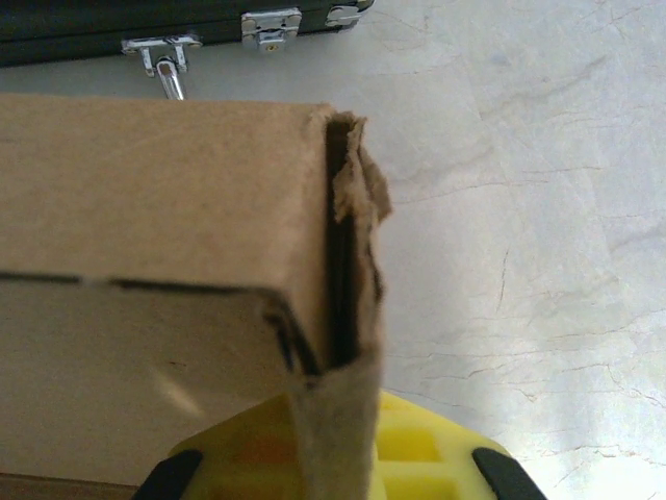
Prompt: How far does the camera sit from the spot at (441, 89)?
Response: 10 inches

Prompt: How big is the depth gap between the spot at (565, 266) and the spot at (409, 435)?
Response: 8 inches

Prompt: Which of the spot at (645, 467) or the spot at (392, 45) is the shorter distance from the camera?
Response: the spot at (392, 45)

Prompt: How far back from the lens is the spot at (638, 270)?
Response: 12 inches

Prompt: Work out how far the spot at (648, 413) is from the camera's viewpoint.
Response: 12 inches

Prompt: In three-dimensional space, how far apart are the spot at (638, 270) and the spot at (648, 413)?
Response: 5 inches

